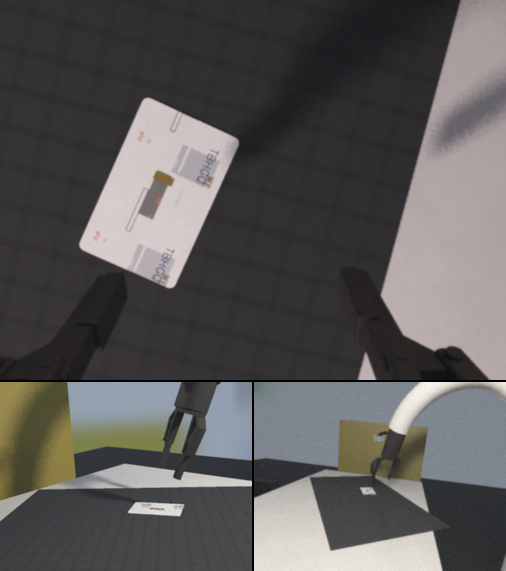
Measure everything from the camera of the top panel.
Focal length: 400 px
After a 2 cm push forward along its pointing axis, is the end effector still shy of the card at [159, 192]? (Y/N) Y
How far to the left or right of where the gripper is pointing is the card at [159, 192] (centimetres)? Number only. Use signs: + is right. -4.1
